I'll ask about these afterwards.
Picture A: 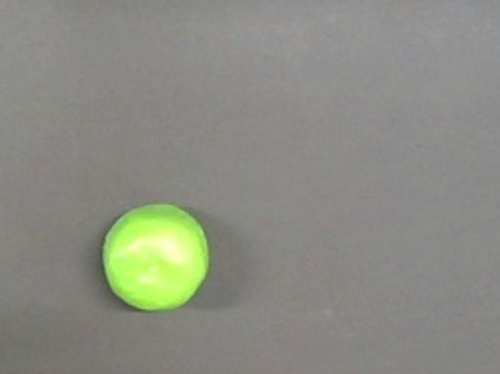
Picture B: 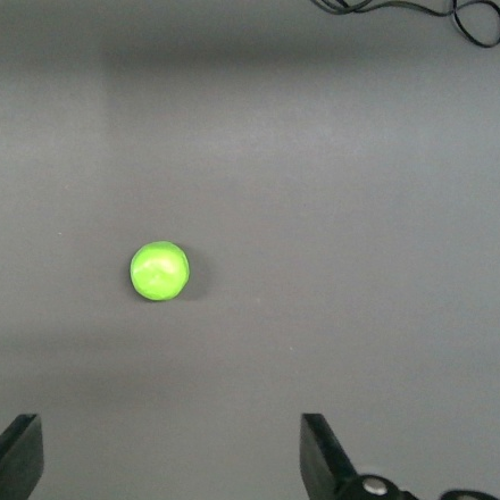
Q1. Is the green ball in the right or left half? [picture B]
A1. left

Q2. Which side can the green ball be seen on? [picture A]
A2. left

